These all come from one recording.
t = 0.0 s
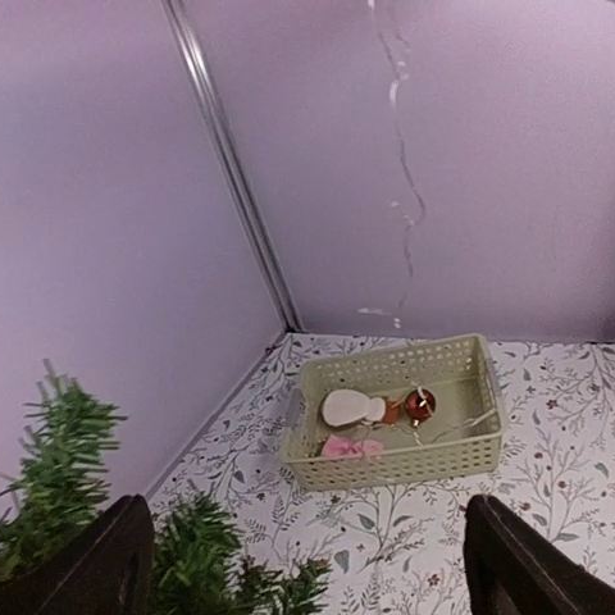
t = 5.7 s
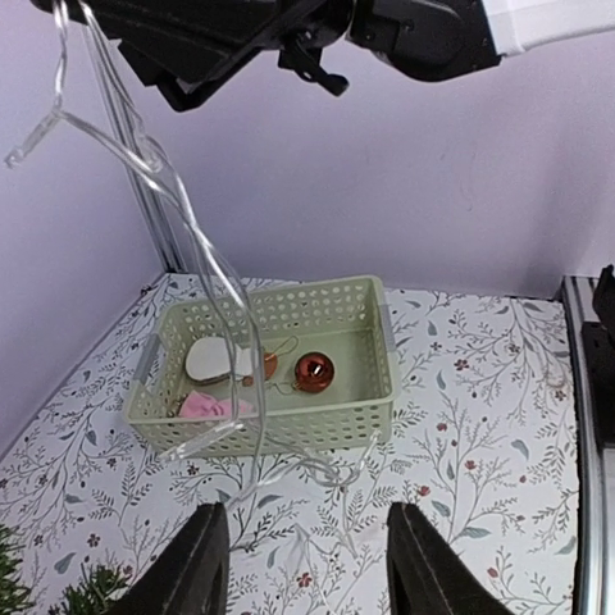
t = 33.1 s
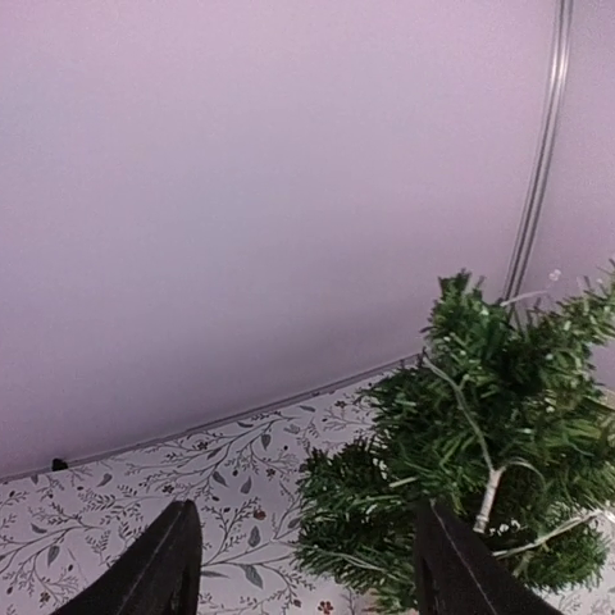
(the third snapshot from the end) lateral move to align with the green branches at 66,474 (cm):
left 11
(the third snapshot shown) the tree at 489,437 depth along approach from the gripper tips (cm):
8
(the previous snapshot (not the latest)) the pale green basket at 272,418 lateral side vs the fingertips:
left
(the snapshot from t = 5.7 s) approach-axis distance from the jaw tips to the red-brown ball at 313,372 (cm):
36
